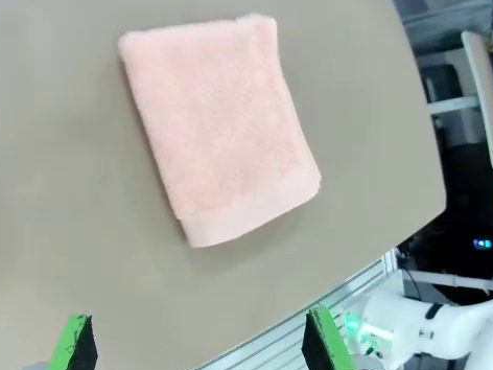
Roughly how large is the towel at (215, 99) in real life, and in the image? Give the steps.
Actual size ≈ 24.3 cm
Edges: (194, 24), (253, 229)
Size in pixels = √((253 − 194)² + (229 − 24)²) = 213 px
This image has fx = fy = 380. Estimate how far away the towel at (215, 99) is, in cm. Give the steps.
Depth = focal length × actual size / size in pixels = 380 × 24.3 / 213 = 43.4 cm
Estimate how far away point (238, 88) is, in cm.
42.3
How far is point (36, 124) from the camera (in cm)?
36.9
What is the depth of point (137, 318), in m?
0.419
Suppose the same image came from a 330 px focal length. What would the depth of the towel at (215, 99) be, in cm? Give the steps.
Depth = focal length × actual size / size in pixels = 330 × 24.3 / 213 = 37.6 cm
